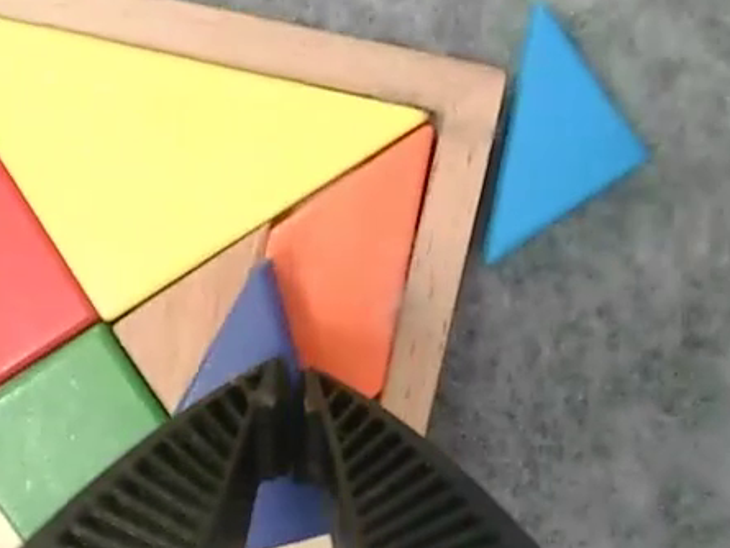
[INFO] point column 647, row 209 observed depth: 147 mm
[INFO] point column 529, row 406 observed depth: 149 mm
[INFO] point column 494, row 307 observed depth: 148 mm
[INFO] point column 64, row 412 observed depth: 136 mm
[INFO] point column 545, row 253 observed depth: 147 mm
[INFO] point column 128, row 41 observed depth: 134 mm
